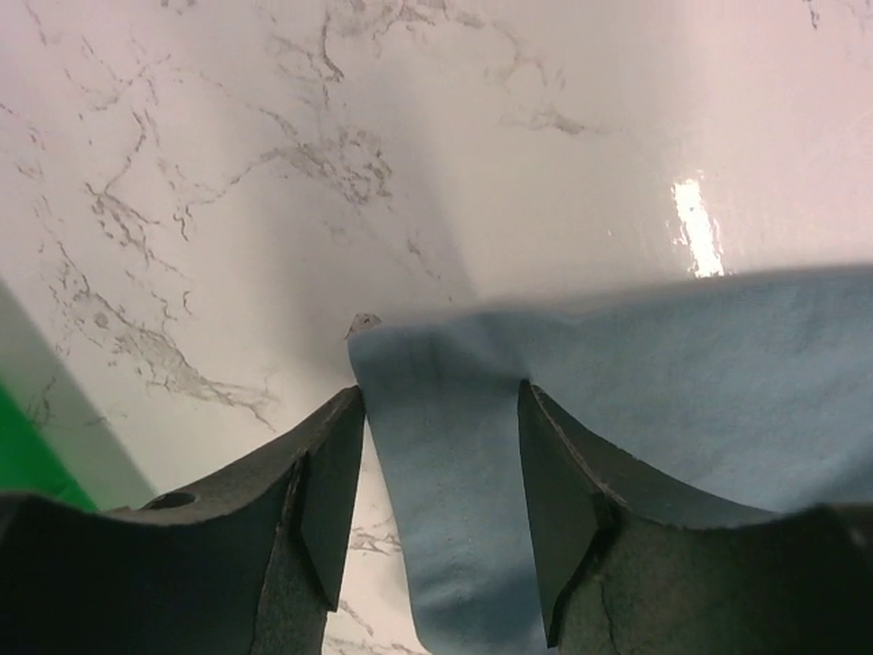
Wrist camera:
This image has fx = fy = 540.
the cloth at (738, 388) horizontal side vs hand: right
